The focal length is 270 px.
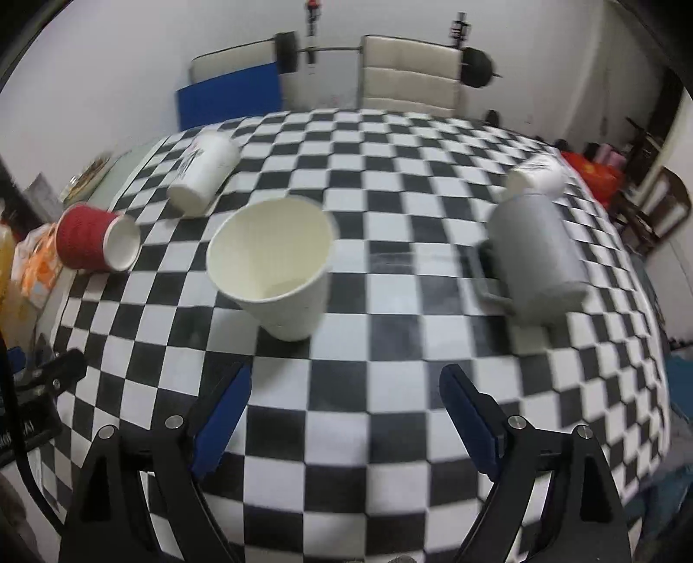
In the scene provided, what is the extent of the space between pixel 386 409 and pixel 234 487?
0.419 ft

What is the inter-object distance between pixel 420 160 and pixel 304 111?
9.98 inches

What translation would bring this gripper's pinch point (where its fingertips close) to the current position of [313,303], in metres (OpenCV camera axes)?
(-0.020, -0.031, 0.025)

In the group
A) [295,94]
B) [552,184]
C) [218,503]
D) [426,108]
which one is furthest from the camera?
[295,94]

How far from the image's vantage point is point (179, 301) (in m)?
0.21

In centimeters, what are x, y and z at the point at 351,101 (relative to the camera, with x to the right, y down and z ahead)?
(4.6, -153.5, 173.1)

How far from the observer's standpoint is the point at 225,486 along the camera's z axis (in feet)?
0.46

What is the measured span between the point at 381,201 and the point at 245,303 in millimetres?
206

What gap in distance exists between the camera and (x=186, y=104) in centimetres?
75.6

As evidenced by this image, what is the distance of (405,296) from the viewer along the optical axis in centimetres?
22.2

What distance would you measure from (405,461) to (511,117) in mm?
2876

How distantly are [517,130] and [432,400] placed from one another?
2920 mm

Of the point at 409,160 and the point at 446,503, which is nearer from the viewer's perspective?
the point at 446,503

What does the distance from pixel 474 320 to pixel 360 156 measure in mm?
253

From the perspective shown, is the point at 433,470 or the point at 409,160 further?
the point at 409,160

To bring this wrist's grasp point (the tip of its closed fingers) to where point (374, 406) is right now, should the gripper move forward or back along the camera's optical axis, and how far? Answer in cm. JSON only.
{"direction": "forward", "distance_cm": 4.8}

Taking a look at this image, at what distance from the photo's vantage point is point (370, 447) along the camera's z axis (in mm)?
163

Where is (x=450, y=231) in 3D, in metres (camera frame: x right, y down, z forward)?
(0.110, -0.065, 0.261)

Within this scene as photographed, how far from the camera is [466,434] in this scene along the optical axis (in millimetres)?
86

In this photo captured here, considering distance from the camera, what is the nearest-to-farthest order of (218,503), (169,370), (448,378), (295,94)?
(448,378), (218,503), (169,370), (295,94)

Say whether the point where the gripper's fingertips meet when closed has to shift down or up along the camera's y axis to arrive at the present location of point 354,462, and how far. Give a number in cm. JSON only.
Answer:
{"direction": "down", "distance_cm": 7.9}

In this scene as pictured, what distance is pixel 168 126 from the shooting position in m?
0.74

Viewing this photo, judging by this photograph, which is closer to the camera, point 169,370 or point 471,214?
point 169,370

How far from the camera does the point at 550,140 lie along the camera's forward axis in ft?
6.10

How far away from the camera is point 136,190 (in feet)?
1.02

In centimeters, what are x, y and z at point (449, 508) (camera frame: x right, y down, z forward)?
(7.5, 15.6, 13.6)

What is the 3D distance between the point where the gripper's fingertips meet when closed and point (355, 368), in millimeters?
65
